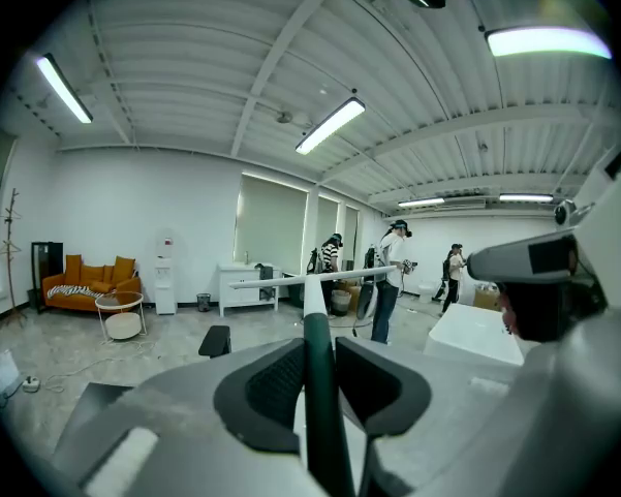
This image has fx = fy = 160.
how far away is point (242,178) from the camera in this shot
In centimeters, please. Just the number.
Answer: 255.6
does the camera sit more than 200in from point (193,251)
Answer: no
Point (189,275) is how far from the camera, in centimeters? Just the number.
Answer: 208.9
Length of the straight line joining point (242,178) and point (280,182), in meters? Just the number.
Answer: 0.740
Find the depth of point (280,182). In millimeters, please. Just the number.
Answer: 2951
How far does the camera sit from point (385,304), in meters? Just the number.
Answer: 1.542
